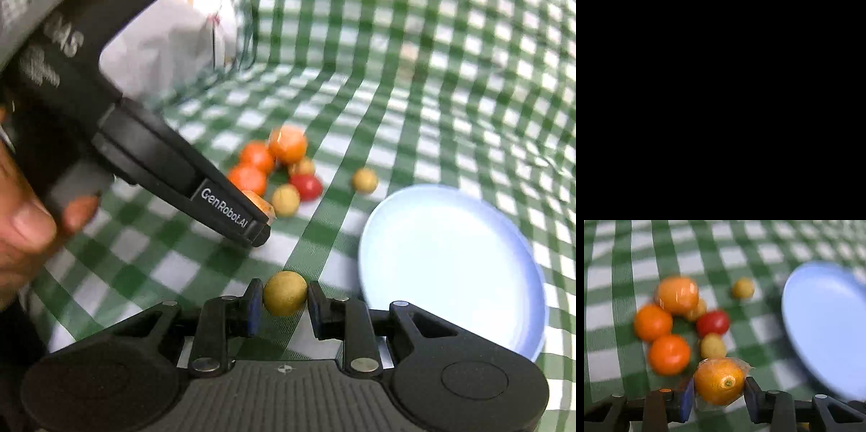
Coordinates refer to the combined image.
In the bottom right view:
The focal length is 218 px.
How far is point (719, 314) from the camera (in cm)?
22.5
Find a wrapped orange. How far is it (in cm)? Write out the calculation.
Location: (720, 384)
Edges: (711, 405), (726, 357)
Span in the image = √((726 − 711)² + (405 − 357)²) = 50 px
True span ≈ 3.5 cm
Depth = focal length × true span / span in the image = 218 × 3.5 / 50 = 15.3 cm
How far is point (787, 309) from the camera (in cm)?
24.8
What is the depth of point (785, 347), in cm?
24.0
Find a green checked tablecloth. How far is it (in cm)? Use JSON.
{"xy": [697, 221], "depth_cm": 33.1}
